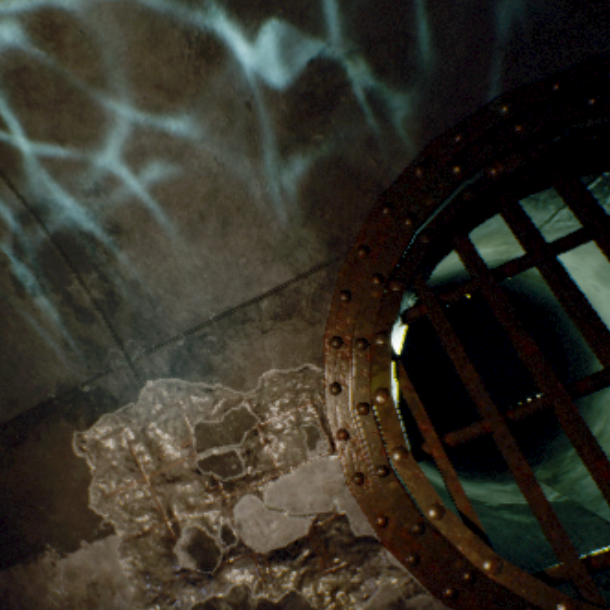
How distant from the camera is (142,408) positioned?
3.58m

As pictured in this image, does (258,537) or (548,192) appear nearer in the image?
(258,537)

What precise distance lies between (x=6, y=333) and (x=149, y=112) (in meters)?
1.60

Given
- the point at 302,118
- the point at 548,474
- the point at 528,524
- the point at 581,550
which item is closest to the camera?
the point at 302,118

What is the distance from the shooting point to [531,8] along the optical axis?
10.8ft

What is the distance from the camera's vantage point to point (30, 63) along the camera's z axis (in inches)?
112

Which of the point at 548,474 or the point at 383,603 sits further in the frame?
the point at 548,474

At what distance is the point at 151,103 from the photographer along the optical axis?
3.12m

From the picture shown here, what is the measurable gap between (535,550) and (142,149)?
3799 millimetres

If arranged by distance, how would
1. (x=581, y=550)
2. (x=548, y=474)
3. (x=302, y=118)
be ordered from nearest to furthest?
1. (x=302, y=118)
2. (x=581, y=550)
3. (x=548, y=474)

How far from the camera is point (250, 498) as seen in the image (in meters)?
3.50

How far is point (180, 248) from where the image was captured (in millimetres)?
3459

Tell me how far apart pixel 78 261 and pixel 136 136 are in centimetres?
80

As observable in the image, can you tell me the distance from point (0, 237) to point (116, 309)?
762 millimetres

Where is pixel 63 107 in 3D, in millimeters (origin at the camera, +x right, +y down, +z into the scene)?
(-1233, -977, 3009)

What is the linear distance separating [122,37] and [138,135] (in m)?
0.45

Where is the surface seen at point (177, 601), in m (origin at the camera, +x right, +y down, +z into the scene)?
(-0.82, 1.91, 3.47)

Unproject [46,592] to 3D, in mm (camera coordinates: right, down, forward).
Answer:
(-1755, 1953, 3576)

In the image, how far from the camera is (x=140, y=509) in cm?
355

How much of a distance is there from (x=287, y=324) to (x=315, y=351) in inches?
9.1

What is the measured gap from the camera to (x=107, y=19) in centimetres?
284

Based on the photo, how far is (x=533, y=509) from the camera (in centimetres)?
270

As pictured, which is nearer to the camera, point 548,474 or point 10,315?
point 10,315
